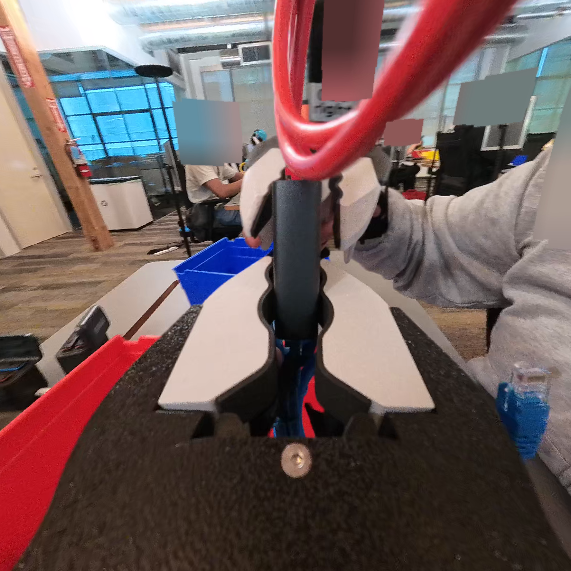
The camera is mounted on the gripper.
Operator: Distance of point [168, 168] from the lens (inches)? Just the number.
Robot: 70.5
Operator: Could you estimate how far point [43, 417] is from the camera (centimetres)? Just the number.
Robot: 26.5
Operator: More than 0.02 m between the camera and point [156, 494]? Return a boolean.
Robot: true
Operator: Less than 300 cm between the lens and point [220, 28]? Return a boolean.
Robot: false
